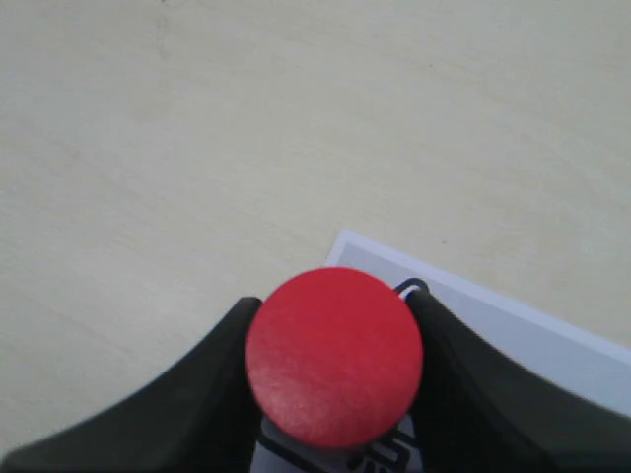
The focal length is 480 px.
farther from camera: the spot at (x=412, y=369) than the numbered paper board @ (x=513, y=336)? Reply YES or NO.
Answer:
NO
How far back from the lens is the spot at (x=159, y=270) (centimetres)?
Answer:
16.5
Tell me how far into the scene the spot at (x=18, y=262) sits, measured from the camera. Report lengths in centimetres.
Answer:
17.0
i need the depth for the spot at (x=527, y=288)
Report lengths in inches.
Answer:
6.1
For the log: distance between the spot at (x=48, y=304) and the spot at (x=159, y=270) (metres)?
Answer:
0.037
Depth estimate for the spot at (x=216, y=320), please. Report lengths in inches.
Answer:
6.1
